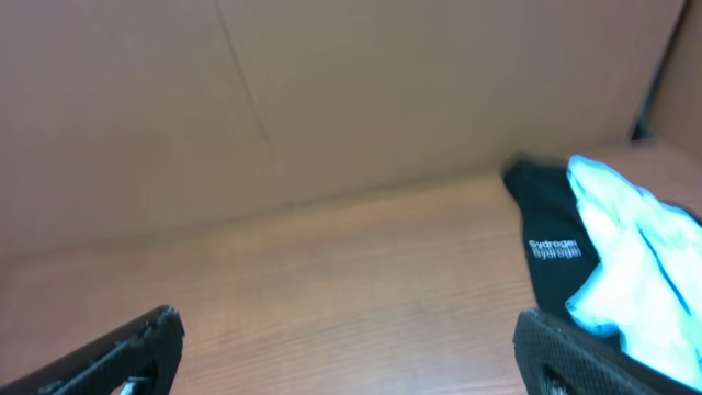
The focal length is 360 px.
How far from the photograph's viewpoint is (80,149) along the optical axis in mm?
573

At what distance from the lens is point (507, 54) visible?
0.533 metres

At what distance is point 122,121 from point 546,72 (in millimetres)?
668

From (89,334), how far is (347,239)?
0.434 metres

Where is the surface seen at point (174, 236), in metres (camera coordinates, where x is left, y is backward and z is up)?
(0.349, -0.716, -0.081)

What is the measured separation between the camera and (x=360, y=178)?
664 mm

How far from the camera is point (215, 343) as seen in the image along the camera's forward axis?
1.622 ft

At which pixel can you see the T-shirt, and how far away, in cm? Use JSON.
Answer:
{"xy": [635, 258], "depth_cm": 43.6}

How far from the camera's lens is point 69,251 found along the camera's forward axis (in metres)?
0.730

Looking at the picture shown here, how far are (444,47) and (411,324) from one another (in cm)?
39.1

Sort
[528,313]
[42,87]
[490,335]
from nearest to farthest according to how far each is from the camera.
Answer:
1. [528,313]
2. [490,335]
3. [42,87]

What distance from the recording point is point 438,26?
1.635 feet

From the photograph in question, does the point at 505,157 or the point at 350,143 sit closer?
the point at 350,143

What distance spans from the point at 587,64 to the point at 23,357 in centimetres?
99.0

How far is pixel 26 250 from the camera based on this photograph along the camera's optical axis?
2.363 feet

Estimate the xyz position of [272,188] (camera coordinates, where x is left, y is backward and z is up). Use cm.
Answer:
(13.9, -65.9, 1.5)

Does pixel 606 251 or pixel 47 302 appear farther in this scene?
pixel 47 302

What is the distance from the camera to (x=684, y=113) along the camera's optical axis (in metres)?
0.580
